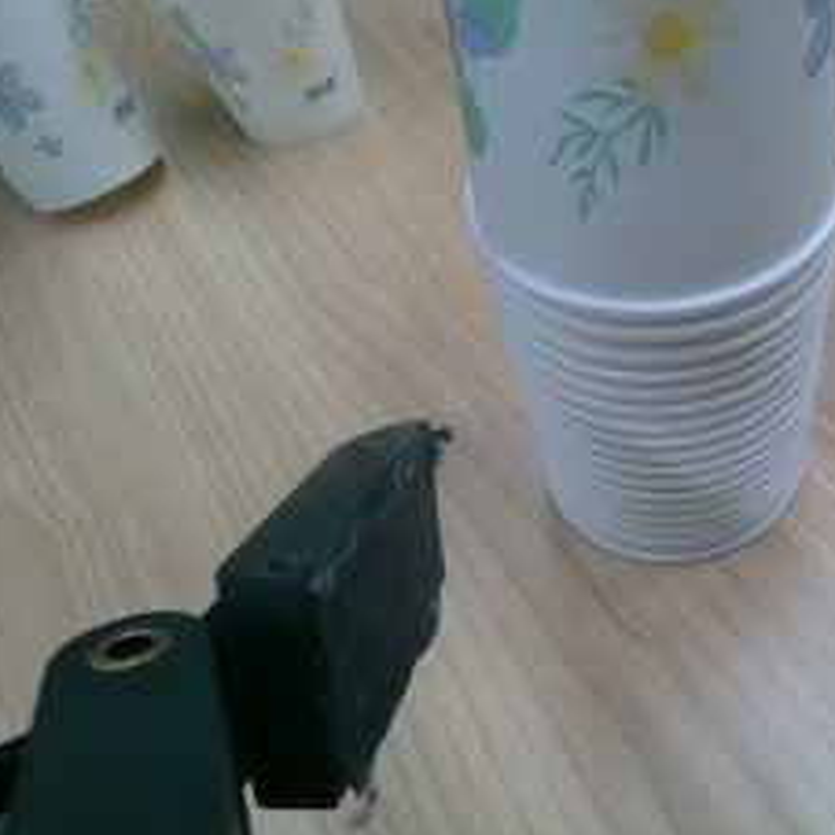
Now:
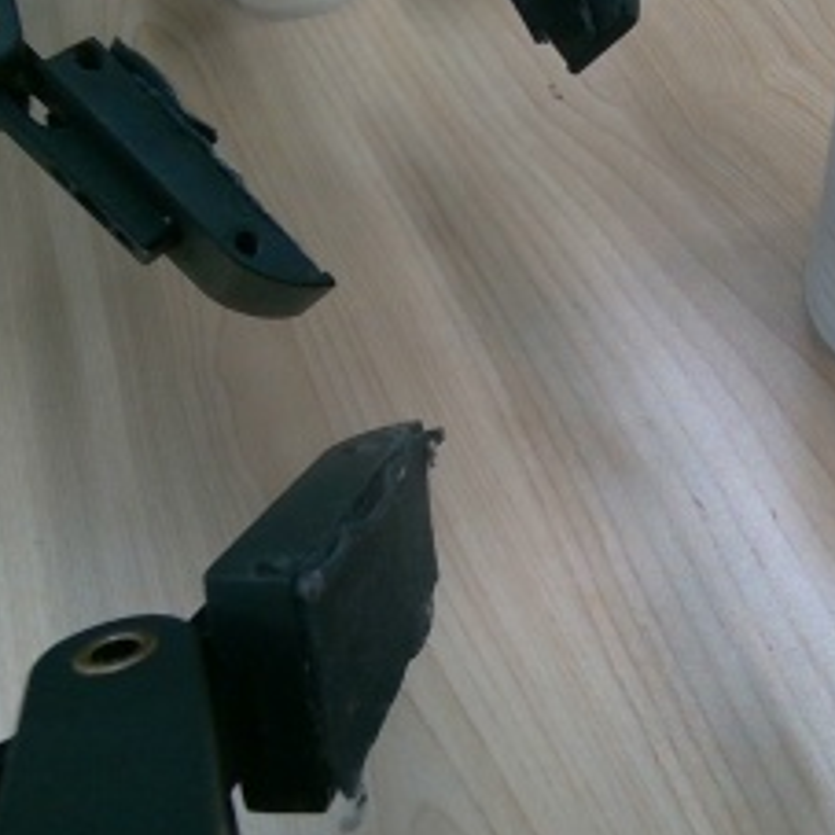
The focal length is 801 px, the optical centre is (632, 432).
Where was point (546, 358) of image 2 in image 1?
hidden
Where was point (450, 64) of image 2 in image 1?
[230, 261]
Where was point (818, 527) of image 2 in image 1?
[546, 705]
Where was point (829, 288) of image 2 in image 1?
[548, 468]
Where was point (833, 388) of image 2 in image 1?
[567, 558]
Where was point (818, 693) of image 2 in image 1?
out of view
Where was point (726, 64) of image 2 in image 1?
hidden
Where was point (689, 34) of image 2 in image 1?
[456, 210]
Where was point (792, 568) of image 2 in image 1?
[520, 751]
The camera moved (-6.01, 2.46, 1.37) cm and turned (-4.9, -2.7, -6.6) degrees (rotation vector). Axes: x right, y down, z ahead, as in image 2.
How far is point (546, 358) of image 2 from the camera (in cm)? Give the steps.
Match in image 1: hidden, so can't triangulate
Depth by eye ≈ 21.0 cm
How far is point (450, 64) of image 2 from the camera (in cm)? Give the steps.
Match in image 1: (230, 261)
Lens distortion: small
Corrected for the turn = (230, 261) rotated by (4.9, 2.7, 6.6) degrees = (293, 149)
Parallax in x = 293 − 450 = -157 px
Pixels from centre = 293 − 632 = -339 px
Depth = (focal length × move right − pixels from centre × move ahead) / parallax = (801 × (-6.01) − (-339) × 1.37) / (-157) = (-4814.01 − (-464.43)) / (-157) = -4349.58 / (-157) = 27.7 cm
